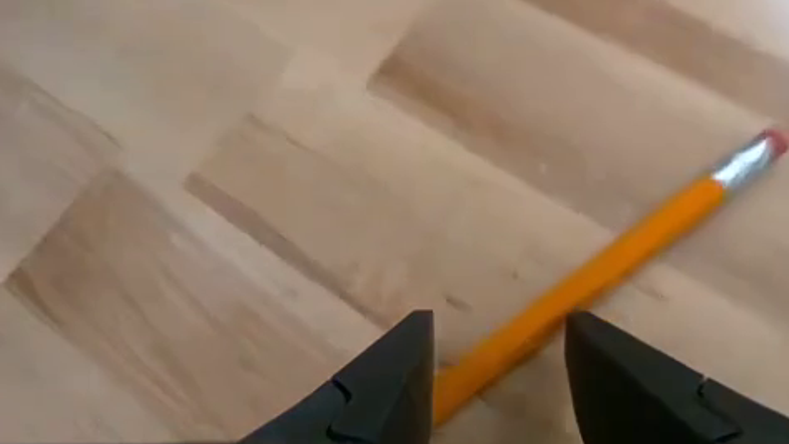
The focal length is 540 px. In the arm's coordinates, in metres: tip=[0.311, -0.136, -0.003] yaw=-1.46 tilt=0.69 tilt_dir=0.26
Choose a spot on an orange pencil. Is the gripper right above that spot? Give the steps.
Orange pencil: pixel (518, 340)
Where the gripper would land: (509, 337)
Gap right in the picture ≈ 0.002 m
Gap up in the picture ≈ 0.000 m
Picture right, in the arm's axes = (cos(yaw), sin(yaw)) = (cos(-1.46), sin(-1.46)) = (0.111, -0.994)
Picture up, in the arm's axes = (-sin(yaw), cos(yaw)) = (0.994, 0.111)
Move = gap right * picture right + gap up * picture up = 0.002 * (0.111, -0.994) + 0.000 * (0.994, 0.111) = (0.000, -0.002) m
New position = tip + move = (0.311, -0.136) + (0.000, -0.002) = (0.311, -0.138) m
Distance to move = sqrt(0.000^2 + (-0.002)^2) = 0.002 m
Lined up (within 0.02 m)? 0.002 < 0.02, so yes
